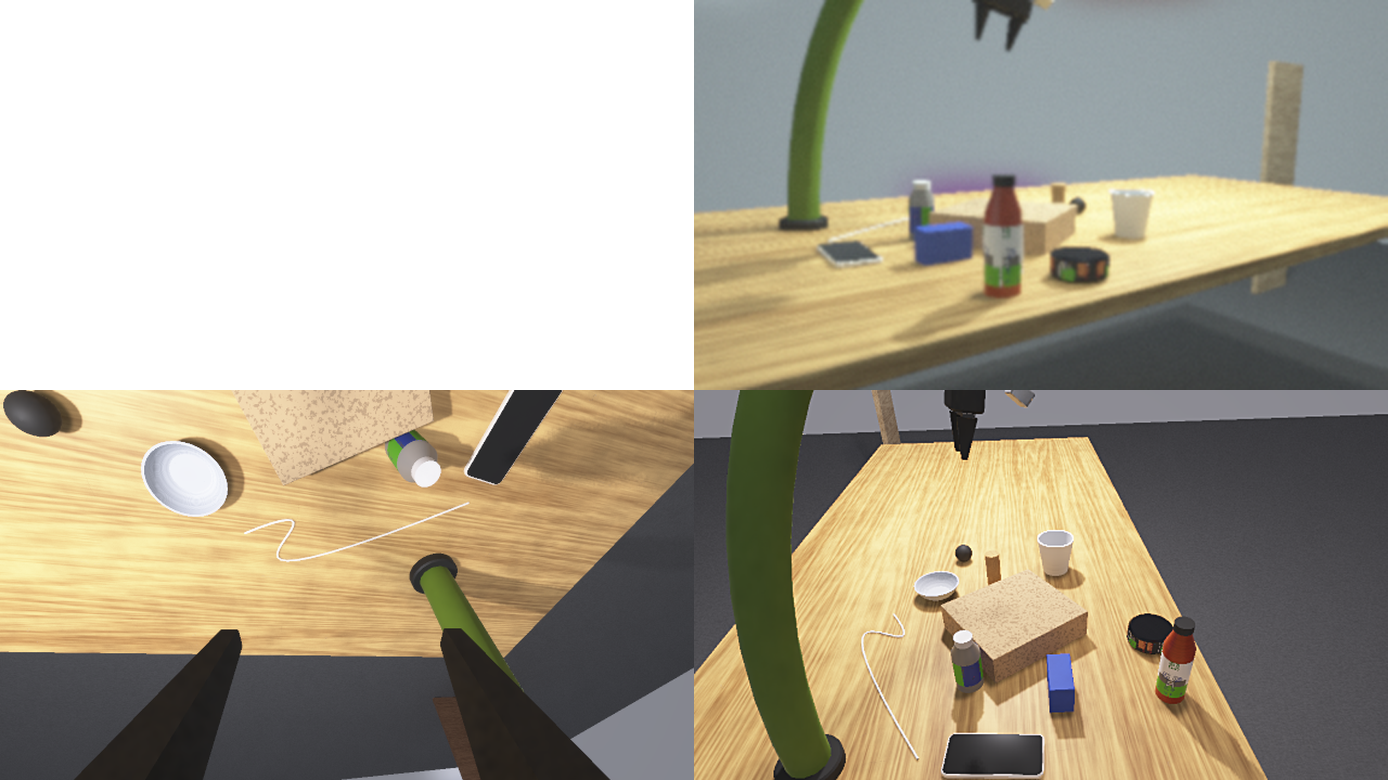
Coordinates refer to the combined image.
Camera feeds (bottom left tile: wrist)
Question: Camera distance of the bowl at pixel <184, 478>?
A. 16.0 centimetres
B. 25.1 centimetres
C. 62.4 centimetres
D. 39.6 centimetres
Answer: D

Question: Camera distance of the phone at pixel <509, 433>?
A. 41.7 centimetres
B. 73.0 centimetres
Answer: A

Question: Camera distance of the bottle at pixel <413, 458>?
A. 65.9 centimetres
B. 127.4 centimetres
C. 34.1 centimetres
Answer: C

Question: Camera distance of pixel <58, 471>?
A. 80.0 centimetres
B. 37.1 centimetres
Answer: B

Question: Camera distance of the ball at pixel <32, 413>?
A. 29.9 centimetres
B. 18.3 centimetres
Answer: A

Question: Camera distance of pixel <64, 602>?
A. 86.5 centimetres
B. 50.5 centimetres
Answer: B

